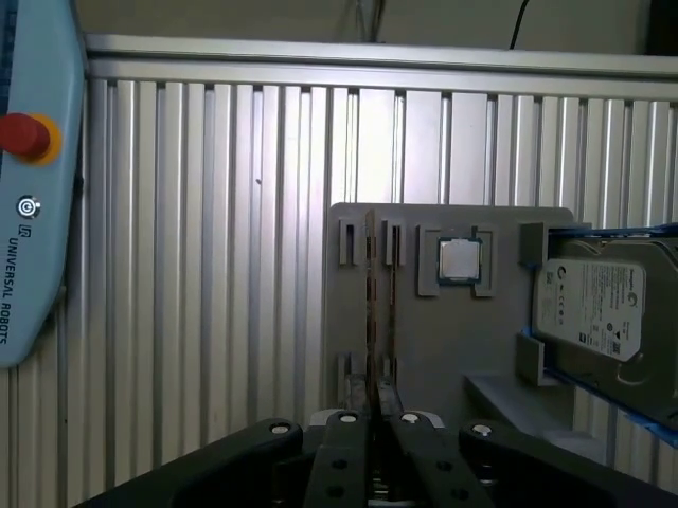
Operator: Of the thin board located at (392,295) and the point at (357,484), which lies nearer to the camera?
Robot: The point at (357,484).
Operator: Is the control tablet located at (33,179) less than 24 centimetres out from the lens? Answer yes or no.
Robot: No.
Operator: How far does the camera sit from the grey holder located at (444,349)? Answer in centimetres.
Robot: 34.9 centimetres.
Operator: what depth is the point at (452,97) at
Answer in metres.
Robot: 0.349 metres.
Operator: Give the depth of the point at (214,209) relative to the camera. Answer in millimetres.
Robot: 346 millimetres.
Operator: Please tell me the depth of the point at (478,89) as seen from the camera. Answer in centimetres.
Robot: 34.9 centimetres.
